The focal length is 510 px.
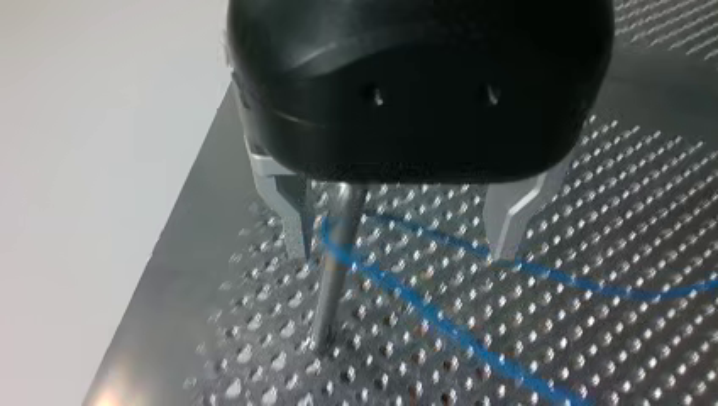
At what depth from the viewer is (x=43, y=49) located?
1.306 feet

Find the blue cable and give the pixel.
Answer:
(441, 318)

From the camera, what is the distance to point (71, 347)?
0.930ft

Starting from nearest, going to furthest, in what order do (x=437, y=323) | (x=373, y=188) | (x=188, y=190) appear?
1. (x=437, y=323)
2. (x=188, y=190)
3. (x=373, y=188)

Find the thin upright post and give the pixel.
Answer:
[334,261]

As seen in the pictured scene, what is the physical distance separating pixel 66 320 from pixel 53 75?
20.1 centimetres

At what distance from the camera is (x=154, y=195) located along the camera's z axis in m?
0.34

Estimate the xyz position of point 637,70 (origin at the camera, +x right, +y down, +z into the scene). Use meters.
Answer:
(0.266, -0.145, 0.503)

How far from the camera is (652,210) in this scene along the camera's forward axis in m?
0.41

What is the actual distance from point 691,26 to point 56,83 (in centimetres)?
62.4

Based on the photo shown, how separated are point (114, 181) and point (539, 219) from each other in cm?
30.0

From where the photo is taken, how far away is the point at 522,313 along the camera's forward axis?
13.27 inches

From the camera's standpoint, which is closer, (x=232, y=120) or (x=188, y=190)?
(x=188, y=190)

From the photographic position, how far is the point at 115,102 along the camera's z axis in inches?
15.01

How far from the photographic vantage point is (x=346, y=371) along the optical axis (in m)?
0.30

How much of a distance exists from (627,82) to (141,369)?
1.561ft

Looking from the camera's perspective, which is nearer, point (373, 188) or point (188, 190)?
point (188, 190)

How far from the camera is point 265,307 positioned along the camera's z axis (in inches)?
12.30

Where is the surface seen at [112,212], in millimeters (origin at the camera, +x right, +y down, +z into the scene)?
(-162, -4, 332)
